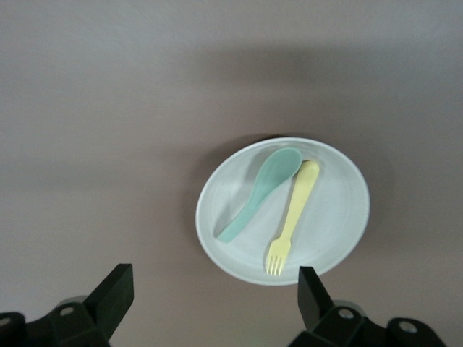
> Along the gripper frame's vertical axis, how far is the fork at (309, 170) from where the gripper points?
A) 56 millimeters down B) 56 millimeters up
B) 56 millimeters up
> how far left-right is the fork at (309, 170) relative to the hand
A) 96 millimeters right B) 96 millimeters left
A) 96 millimeters right
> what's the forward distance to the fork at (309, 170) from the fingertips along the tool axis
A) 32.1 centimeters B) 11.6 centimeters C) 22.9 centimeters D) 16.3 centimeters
D) 16.3 centimeters
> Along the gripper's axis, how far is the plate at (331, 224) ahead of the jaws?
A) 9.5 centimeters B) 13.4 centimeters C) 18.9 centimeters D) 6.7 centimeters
C) 18.9 centimeters
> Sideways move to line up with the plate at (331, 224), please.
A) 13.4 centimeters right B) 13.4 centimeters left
A) 13.4 centimeters right
